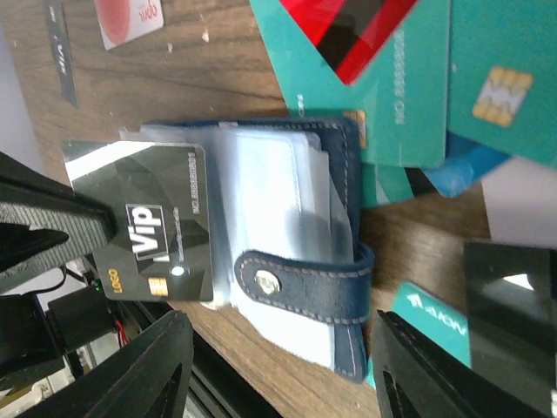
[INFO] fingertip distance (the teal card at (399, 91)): 7.3 cm
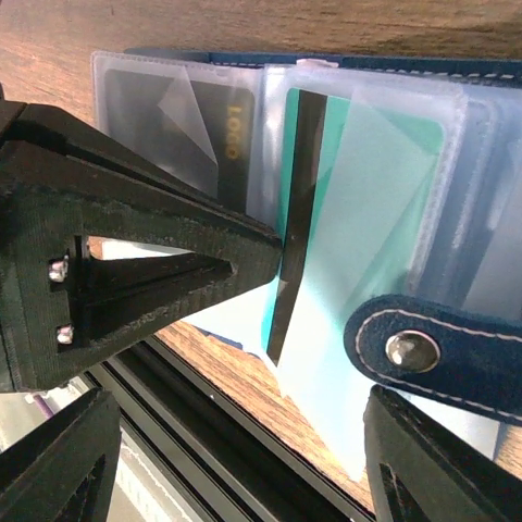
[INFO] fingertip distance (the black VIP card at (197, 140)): 8.3 cm
